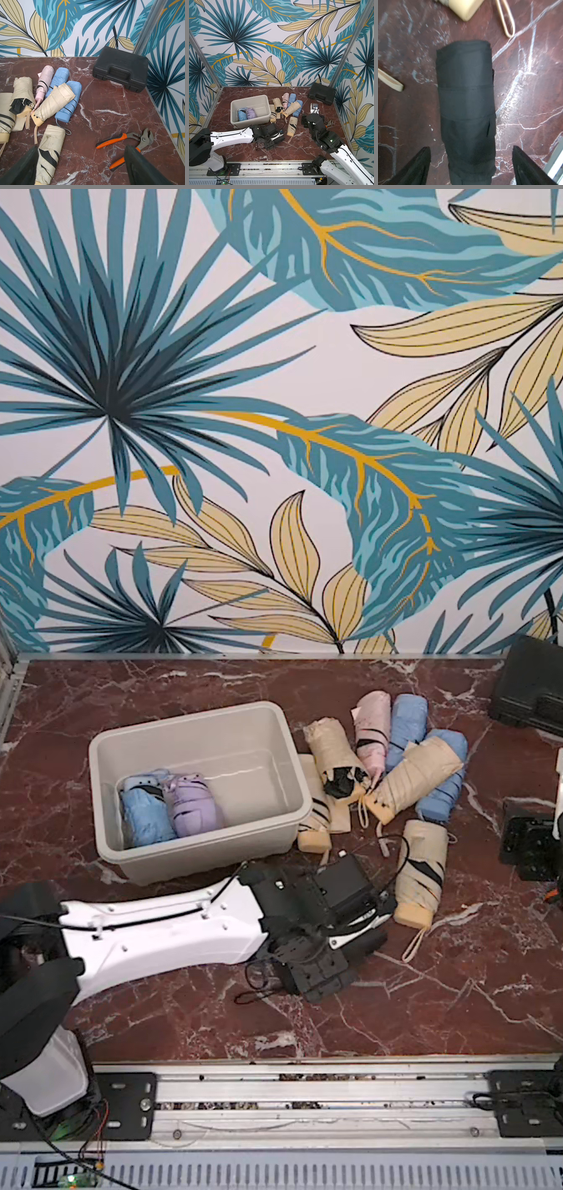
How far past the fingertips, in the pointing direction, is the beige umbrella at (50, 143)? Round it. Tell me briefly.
15 cm more.
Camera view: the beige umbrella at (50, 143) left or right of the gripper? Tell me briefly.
Left.
